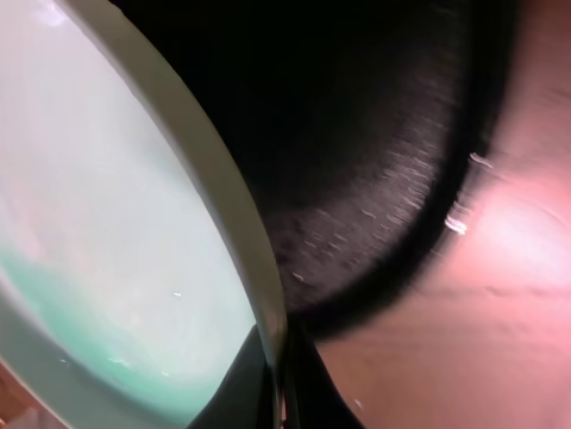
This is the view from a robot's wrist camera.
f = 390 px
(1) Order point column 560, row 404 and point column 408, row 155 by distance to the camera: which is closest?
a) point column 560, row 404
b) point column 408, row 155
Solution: b)
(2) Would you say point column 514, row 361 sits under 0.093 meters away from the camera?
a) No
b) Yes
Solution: a)
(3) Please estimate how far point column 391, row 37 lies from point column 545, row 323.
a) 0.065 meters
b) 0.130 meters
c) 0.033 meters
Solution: b)
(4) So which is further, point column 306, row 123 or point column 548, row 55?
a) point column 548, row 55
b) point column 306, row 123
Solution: b)
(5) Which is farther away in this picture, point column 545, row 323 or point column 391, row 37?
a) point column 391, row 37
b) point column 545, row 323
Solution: b)
